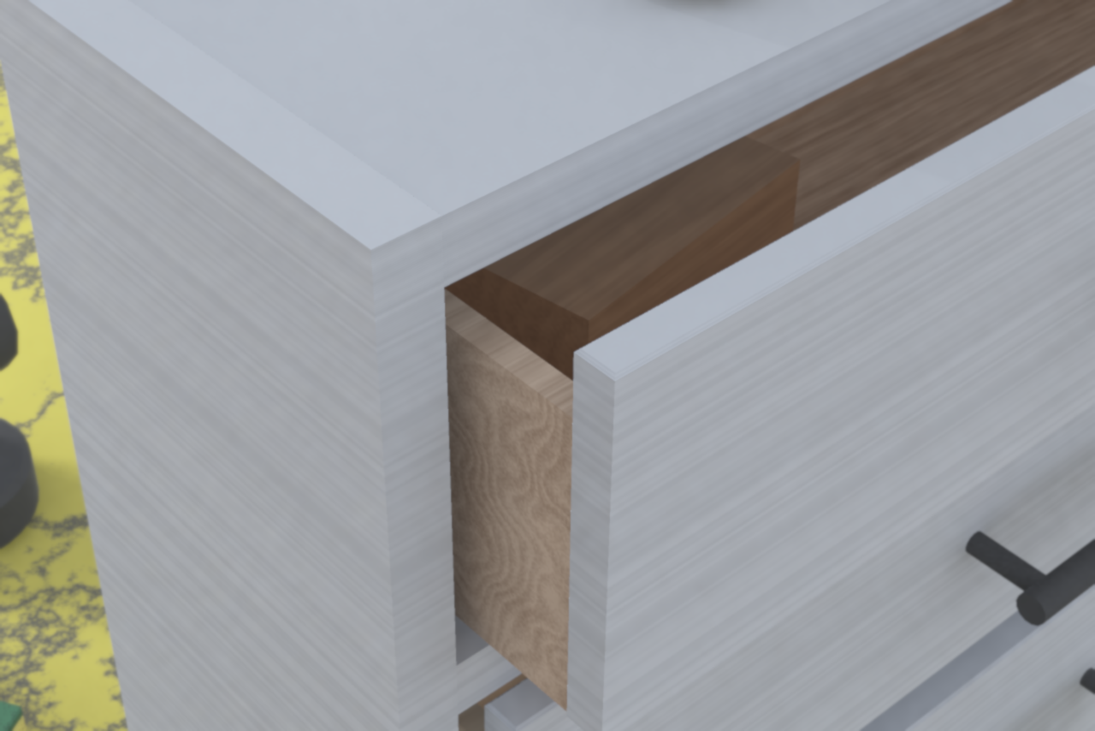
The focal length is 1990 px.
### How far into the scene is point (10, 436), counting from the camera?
111.3 cm, roughly.

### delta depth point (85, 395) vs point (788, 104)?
It's 8.7 cm deeper.

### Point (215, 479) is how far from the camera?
Maybe 49.8 cm.

